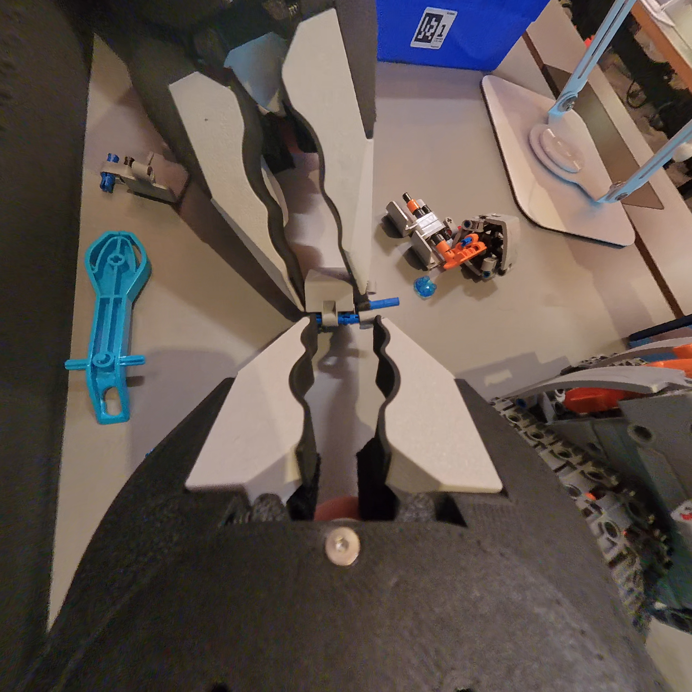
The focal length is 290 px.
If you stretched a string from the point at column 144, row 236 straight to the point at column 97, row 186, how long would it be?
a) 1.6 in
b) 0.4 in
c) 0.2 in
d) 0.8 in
a
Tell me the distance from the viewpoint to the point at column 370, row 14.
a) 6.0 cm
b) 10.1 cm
b
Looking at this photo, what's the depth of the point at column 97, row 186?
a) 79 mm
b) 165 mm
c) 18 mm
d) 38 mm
b
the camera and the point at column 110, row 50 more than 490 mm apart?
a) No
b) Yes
a
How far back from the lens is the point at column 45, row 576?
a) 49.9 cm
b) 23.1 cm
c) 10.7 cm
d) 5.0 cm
c
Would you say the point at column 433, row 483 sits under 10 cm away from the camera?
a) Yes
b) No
a
